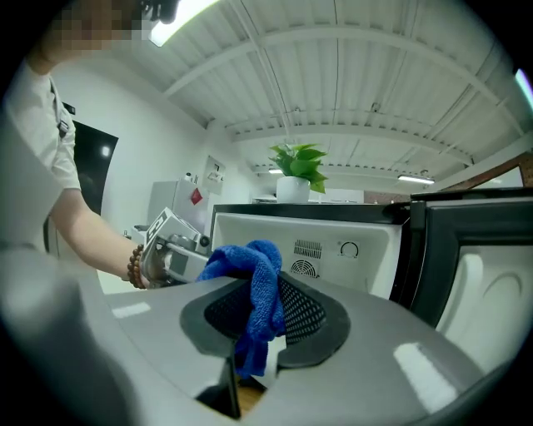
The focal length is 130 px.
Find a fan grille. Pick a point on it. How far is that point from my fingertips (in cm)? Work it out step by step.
Where the fingertips would meet: pixel (260, 269), depth ≈ 10.7 cm
Fan grille: pixel (306, 267), depth ≈ 35.0 cm
Ahead = object depth - fingertip depth = 35.0 - 10.7 = 24.3 cm
Right of the fingertips ≈ 12.2 cm
Down from the fingertips ≈ 12.0 cm
Distance = √(ahead² + right² + down²) = √(24.3² + 12.2² + 12.0²) = 29.7 cm
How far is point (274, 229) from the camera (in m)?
0.464
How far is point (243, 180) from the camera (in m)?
3.245
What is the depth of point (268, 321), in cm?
7.7
